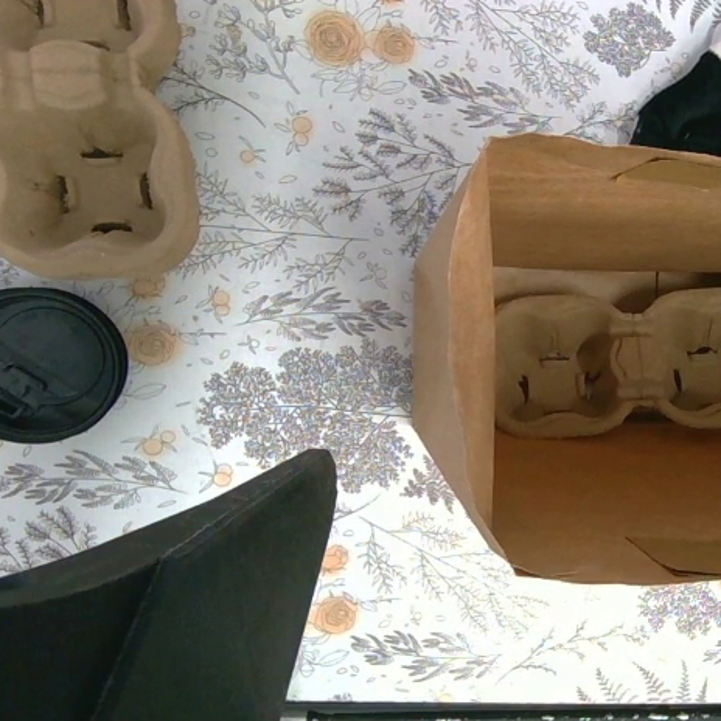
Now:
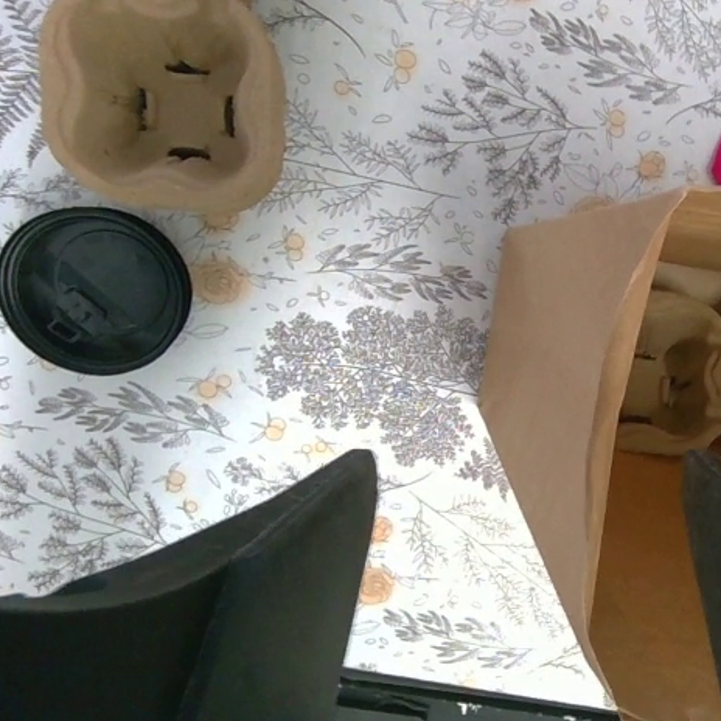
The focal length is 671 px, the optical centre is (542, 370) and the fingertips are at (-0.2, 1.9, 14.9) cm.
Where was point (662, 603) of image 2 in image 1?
[583, 534]
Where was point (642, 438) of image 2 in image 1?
[561, 424]
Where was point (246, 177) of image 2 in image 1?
[166, 239]
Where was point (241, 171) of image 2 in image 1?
[161, 235]
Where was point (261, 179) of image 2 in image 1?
[180, 239]
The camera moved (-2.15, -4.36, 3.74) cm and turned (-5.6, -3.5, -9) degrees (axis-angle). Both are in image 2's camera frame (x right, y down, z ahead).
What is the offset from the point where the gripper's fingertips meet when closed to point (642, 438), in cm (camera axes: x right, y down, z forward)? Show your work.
Match in image 1: (561, 424)
Lens distortion: small
Corrected for the turn = (561, 424) rotated by (5.6, 3.5, 9) degrees = (598, 364)
Disparity in y = 364 - 438 = -74 px
Pixels from centre = 364 - 370 = -6 px
Depth = (focal length * move down - pixels from centre * move ahead) / disparity = (671 * (-4.36) - (-6) * 3.74) / (-74) = (-2925.56 - (-22.44)) / (-74) = -2903.12 / (-74) = 39.2 cm
Right of the camera = (x - centre x) * depth / focal length = (642 - 542) * 39.2 / 671 = 5.8 cm
Down from the camera = (y - centre y) * depth / focal length = (438 - 370) * 39.2 / 671 = 4.0 cm
From the fingertips = (right, down, depth) - fingertips = (5.8, 4.0, 39.2) - (-0.2, 1.9, 14.9) = (6.0, 2.1, 24.3) cm
Between the fingers? no
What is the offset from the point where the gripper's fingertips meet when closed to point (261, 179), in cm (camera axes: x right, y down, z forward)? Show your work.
Match in image 1: (180, 239)
Lens distortion: small
Corrected for the turn = (180, 239) rotated by (5.6, 3.5, 9) degrees = (252, 122)
Disparity in y = 122 - 179 = -57 px
Pixels from centre = 122 - 370 = -248 px
Depth = (focal length * move down - pixels from centre * move ahead) / disparity = (671 * (-4.36) - (-248) * 3.74) / (-57) = (-2925.56 - (-927.52)) / (-57) = -1998.04 / (-57) = 35.1 cm
Right of the camera = (x - centre x) * depth / focal length = (261 - 542) * 35.1 / 671 = -14.7 cm
Down from the camera = (y - centre y) * depth / focal length = (179 - 370) * 35.1 / 671 = -10.0 cm
From the fingertips = (right, down, depth) - fingertips = (-14.7, -10.0, 35.1) - (-0.2, 1.9, 14.9) = (-14.5, -11.9, 20.2) cm
Between the fingers? no
